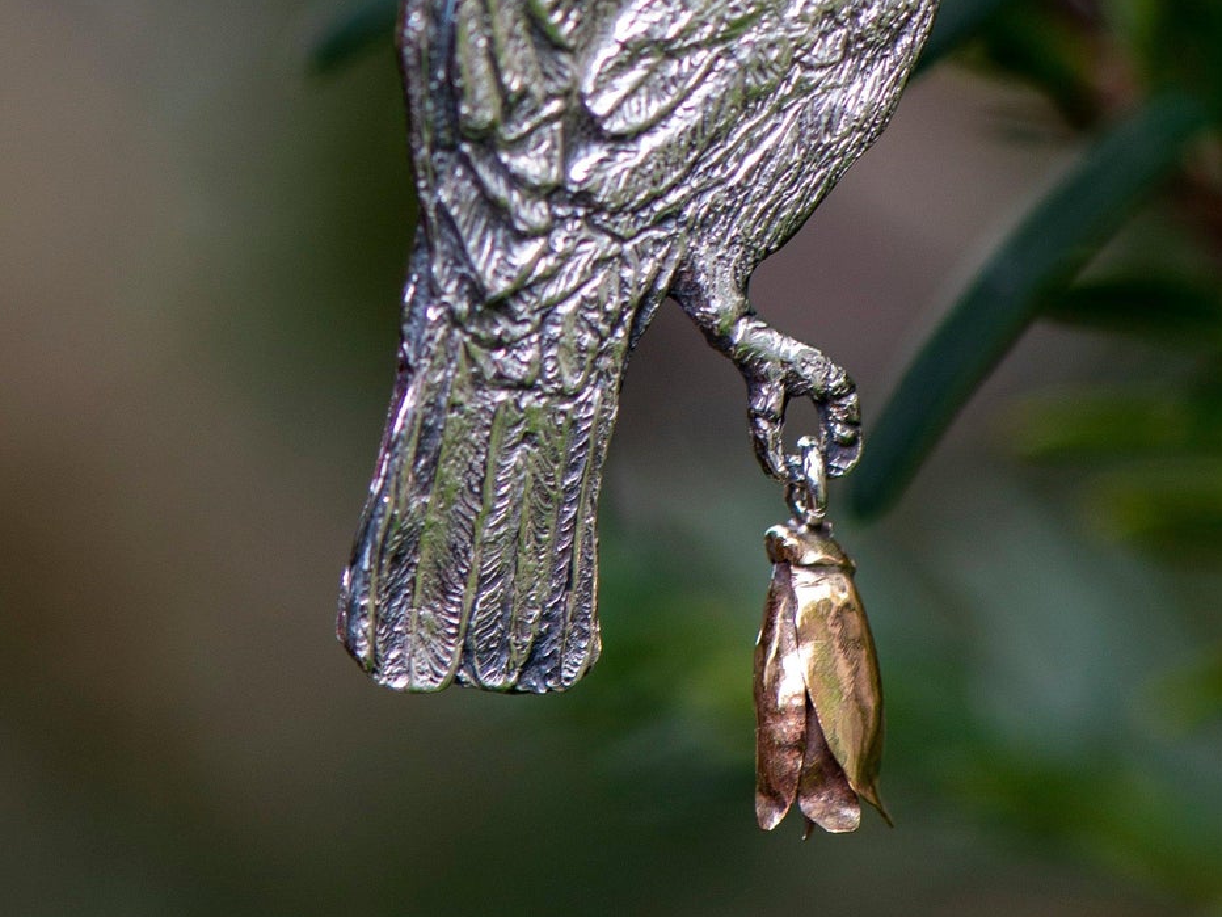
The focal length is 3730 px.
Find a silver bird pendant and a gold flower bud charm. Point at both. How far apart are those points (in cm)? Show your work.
Silver bird pendant: at (649, 72), depth ~ 13.3 cm
Gold flower bud charm: at (814, 684), depth ~ 13.5 cm
Offset across the image ~ 2.3 cm
Depth offset = 13.5 - 13.3 = 0.2 cm
Straight-line distance = sqrt(offset across the image**2 + depth offset**2) = sqrt(2.3**2 + 0.2**2) = 2.3 cm
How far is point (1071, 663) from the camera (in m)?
0.202
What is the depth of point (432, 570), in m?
0.133
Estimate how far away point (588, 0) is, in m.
0.132
